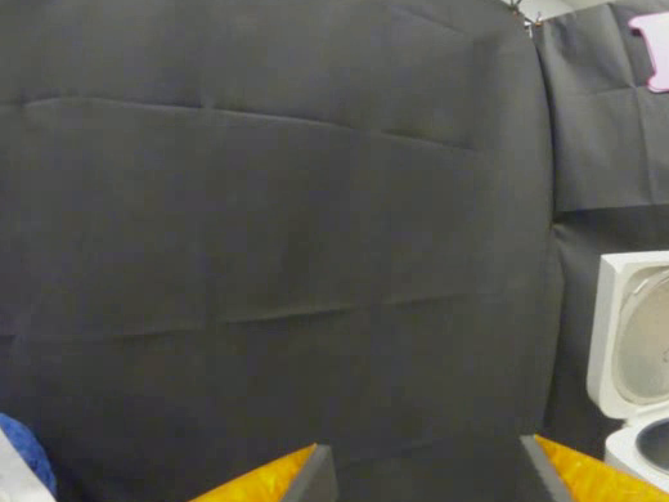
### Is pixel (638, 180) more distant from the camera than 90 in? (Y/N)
N

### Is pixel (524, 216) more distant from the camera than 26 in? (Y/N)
Y

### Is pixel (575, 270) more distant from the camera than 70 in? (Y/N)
N

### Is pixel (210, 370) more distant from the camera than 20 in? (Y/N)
Y

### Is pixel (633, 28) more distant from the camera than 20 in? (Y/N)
Y

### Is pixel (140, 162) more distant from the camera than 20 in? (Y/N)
Y

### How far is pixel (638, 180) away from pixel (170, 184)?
approx. 44.8 in

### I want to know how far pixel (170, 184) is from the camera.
approx. 25.8 in

